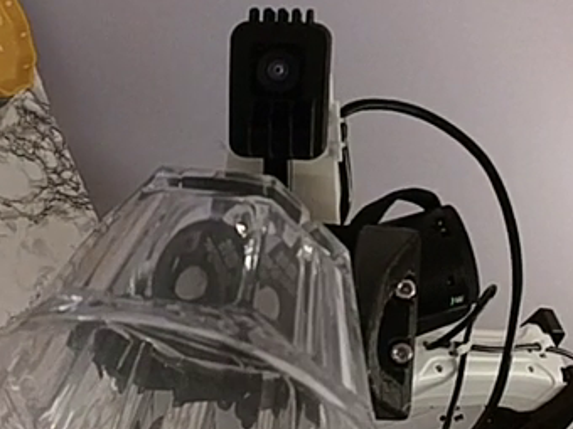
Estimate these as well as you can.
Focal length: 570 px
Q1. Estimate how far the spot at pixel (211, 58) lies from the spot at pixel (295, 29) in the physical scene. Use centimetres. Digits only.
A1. 50.9

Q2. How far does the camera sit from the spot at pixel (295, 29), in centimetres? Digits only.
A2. 18.9

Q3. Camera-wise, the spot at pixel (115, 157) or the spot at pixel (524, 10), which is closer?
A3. spot at pixel (524, 10)

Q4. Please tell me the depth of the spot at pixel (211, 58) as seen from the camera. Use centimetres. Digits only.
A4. 67.3

